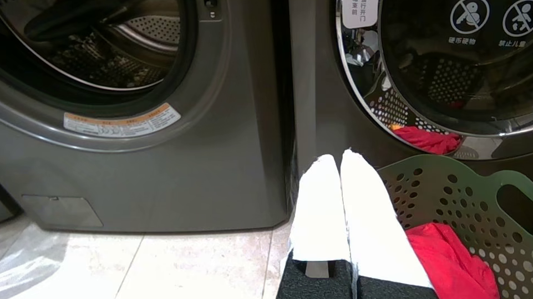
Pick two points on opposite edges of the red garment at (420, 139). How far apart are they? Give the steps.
Real span ≈ 11.2 cm
Edges: (398, 135), (457, 146)
Span in pixels = √((457 − 398)² + (146 − 135)²) = 60 px
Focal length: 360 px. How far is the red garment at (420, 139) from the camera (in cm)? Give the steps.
Depth = focal length × real span ÷ span in pixels = 360 × 11.2 ÷ 60 = 67.2 cm
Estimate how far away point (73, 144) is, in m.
0.703
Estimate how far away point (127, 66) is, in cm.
100.4
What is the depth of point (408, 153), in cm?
69.2
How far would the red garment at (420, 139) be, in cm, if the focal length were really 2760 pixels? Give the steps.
Depth = focal length × real span ÷ span in pixels = 2760 × 11.2 ÷ 60 = 515.2 cm
